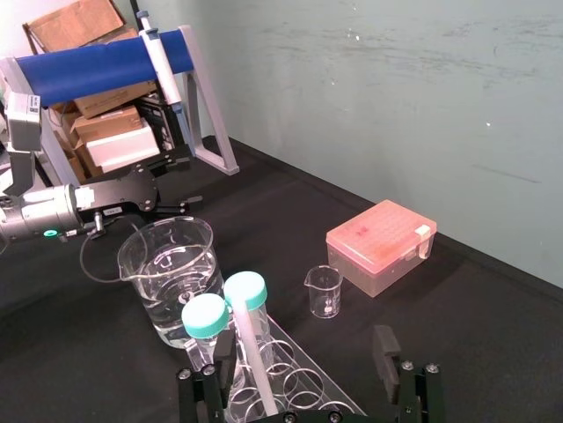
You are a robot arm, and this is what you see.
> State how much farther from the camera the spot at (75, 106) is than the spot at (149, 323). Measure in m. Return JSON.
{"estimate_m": 1.499}
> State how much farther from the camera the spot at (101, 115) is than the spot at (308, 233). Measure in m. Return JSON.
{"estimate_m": 1.187}
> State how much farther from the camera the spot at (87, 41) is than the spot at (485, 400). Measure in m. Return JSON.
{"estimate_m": 1.284}
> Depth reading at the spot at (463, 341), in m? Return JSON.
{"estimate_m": 0.354}
